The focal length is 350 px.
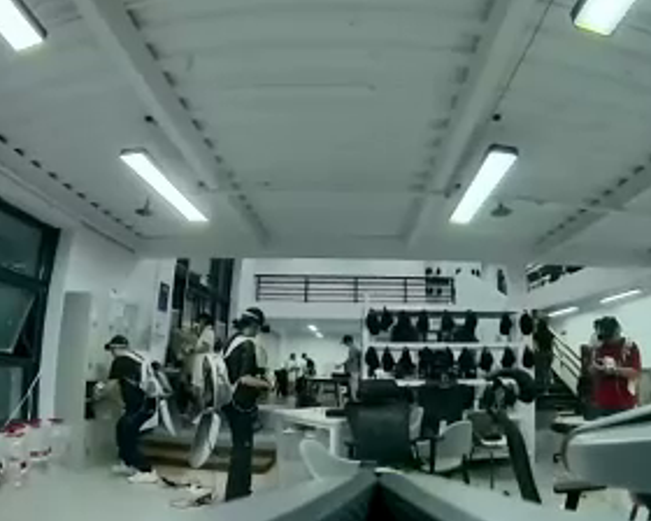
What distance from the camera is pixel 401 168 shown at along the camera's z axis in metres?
3.003

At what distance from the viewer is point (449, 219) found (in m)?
3.091

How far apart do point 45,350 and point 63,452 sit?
1.109m

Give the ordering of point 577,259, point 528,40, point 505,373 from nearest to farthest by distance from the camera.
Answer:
1. point 505,373
2. point 528,40
3. point 577,259

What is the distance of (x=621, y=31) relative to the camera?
4.389 ft

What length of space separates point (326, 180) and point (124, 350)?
257.8cm

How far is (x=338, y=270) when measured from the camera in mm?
4701

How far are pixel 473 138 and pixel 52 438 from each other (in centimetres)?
460.6

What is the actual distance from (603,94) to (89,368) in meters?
4.998

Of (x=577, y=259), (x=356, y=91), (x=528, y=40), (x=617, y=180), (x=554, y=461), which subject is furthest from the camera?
(x=577, y=259)

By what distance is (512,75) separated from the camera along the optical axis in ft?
5.999

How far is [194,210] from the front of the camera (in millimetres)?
3131

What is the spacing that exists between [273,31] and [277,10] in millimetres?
139

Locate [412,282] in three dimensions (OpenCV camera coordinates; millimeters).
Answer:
(1155, 286, 4540)

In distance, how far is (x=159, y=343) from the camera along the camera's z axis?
445.0 centimetres

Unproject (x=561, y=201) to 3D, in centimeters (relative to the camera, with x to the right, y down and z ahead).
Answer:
(242.5, -67.3, 316.7)

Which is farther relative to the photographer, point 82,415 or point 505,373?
point 82,415

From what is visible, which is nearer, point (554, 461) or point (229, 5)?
point (229, 5)

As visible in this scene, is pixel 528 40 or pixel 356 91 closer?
pixel 528 40

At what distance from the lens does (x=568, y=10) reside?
134.3 cm

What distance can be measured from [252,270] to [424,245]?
2.292 meters

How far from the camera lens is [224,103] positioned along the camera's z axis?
232.7 centimetres

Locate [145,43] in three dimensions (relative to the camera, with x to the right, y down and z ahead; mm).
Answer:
(-1046, -1259, 1796)
